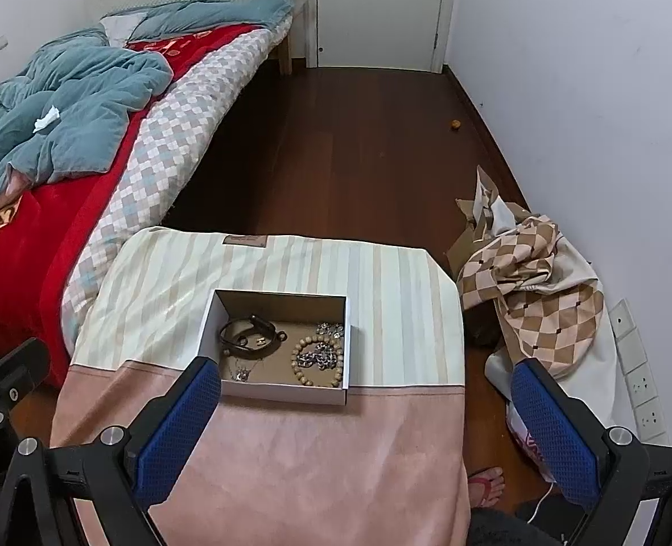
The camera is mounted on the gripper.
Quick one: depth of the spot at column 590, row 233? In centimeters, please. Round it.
The z-distance from the camera to the spot at column 590, row 233 is 77 cm.

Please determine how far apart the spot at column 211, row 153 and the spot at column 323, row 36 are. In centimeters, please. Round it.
The spot at column 211, row 153 and the spot at column 323, row 36 sit about 116 cm from each other.

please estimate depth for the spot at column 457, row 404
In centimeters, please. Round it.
The spot at column 457, row 404 appears at a camera distance of 40 cm.

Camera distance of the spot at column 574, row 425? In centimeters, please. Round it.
The depth of the spot at column 574, row 425 is 7 cm.

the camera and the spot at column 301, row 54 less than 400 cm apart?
Yes.

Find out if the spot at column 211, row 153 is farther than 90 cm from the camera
Yes.

